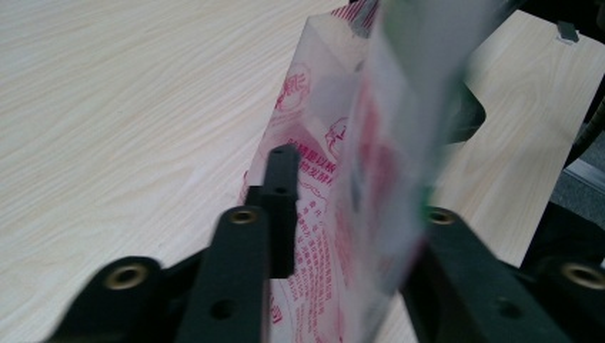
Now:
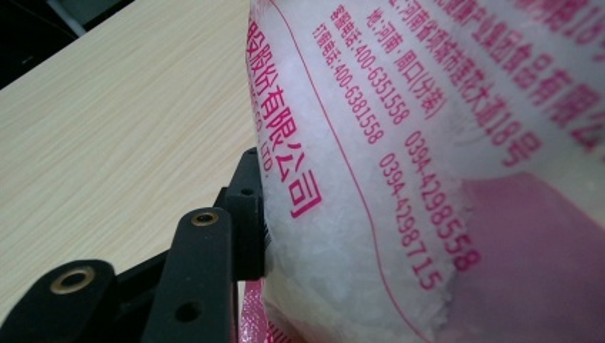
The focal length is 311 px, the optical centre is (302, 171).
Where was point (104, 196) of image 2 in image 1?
[55, 154]
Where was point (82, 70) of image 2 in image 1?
[16, 31]
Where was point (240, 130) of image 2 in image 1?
[191, 117]
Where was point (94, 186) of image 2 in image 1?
[43, 144]
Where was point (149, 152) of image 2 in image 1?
[102, 122]
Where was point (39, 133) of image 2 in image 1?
out of view
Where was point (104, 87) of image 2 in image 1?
[48, 55]
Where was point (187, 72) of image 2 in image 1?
[141, 59]
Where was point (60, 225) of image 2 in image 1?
[3, 174]
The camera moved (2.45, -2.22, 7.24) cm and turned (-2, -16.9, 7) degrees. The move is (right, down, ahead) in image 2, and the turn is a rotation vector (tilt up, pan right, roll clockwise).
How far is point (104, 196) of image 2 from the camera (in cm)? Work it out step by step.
In image 1: (55, 154)
Lens distortion: small
Without the rotation = (55, 154) rotated by (2, 16.9, -7) degrees = (178, 167)
Shift in x = 178 − 104 = 74 px
Pixels from centre = 178 − 302 = -124 px
Depth = (focal length × move right − pixels from centre × move ahead) / shift = (311 × 2.45 − (-124) × 7.24) / 74 = (761.95 − (-897.76)) / 74 = 1659.71 / 74 = 22.4 cm
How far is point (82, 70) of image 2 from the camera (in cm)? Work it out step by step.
In image 1: (16, 31)
Lens distortion: small
Without the rotation = (16, 31) rotated by (2, 16.9, -7) degrees = (138, 71)
Shift in x = 138 − 82 = 56 px
Pixels from centre = 138 − 302 = -164 px
Depth = (focal length × move right − pixels from centre × move ahead) / shift = (311 × 2.45 − (-164) × 7.24) / 56 = (761.95 − (-1187.36)) / 56 = 1949.31 / 56 = 34.8 cm
